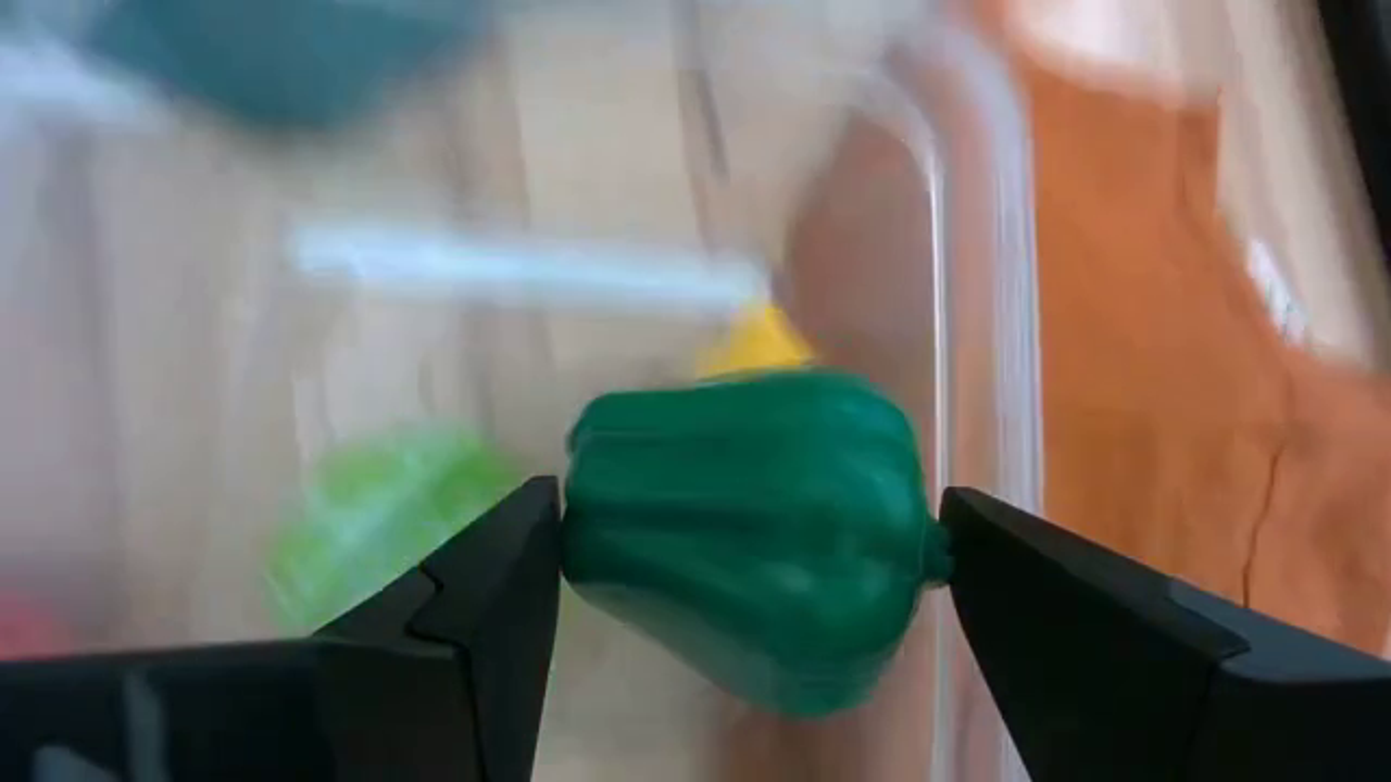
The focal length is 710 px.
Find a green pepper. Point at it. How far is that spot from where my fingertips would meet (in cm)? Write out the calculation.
Where the fingertips would meet: at (759, 519), depth ≈ 10.9 cm
Green pepper: at (755, 541), depth ≈ 9.3 cm
Ahead = object depth − fingertip depth = 9.3 − 10.9 = -1.6 cm
Right of the fingertips ≈ -0.2 cm
Down from the fingertips ≈ 0.0 cm
Distance = √(ahead² + right² + down²) = √((-1.6)² + (-0.2)² + 0.0²) = 1.6 cm
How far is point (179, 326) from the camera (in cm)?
15.3
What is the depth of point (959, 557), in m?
0.103
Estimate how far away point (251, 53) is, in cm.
16.3
